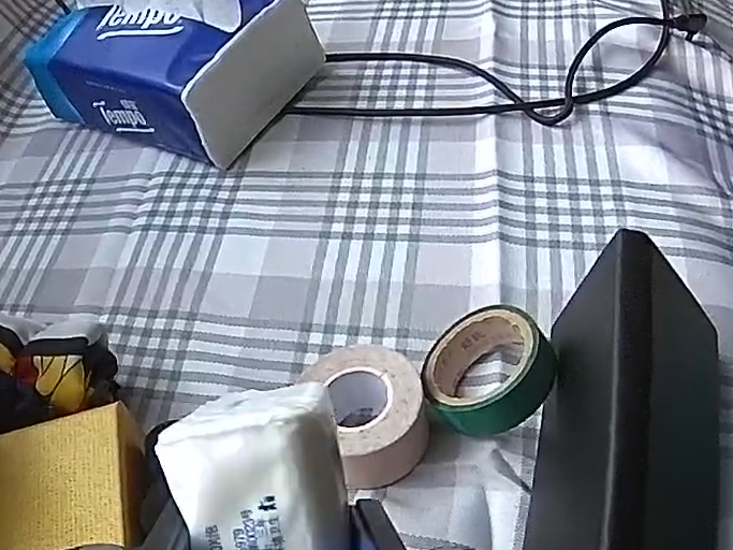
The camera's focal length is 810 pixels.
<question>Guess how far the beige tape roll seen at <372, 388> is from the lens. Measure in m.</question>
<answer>Approximately 0.291 metres</answer>
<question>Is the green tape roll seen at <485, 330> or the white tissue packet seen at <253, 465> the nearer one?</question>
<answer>The white tissue packet</answer>
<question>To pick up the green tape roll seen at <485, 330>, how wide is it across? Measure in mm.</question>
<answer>Approximately 47 millimetres</answer>
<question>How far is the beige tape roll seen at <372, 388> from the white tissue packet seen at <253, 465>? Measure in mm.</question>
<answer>Approximately 179 millimetres</answer>
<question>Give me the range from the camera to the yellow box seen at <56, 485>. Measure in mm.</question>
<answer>Approximately 280 millimetres</answer>
